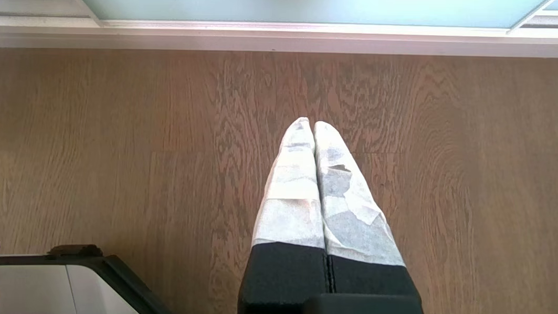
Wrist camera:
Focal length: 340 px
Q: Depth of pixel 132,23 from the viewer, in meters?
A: 0.655
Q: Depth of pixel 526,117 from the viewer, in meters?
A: 0.718
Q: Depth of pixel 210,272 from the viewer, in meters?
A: 0.652
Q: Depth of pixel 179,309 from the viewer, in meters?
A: 0.640
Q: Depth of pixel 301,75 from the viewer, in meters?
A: 0.724
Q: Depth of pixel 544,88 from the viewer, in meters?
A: 0.730
